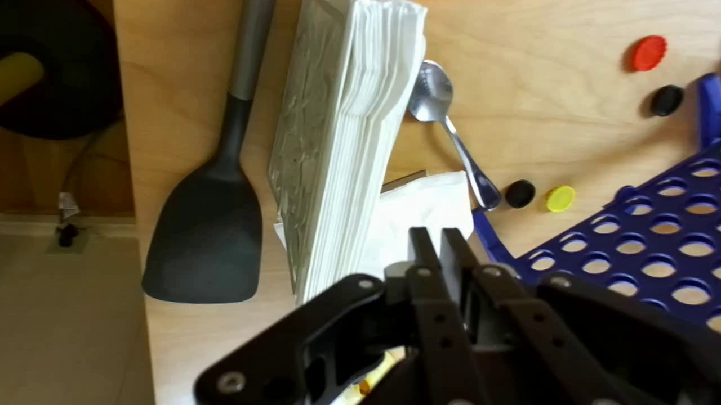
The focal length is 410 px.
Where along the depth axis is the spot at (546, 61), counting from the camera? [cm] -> 37.3
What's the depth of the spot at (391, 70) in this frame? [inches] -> 6.7
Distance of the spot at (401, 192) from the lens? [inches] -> 15.3
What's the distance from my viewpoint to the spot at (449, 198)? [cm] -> 40.8
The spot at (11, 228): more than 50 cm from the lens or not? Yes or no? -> Yes.
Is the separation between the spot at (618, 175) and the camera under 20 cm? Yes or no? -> No.
